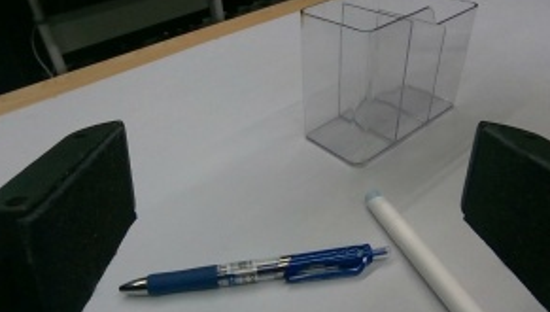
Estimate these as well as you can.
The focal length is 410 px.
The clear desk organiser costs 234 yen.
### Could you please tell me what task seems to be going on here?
The gripper seems to be getting ready to pick up the writing tools, perhaps to put them in the clear holder.

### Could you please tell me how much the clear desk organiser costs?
The clear desk organiser costs 234 yen.

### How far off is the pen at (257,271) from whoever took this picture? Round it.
Approximately 23 cm.

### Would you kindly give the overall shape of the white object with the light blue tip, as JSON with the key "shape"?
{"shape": "cylinder"}

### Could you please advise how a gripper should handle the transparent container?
Grip a wall gently, without squeezing hard.

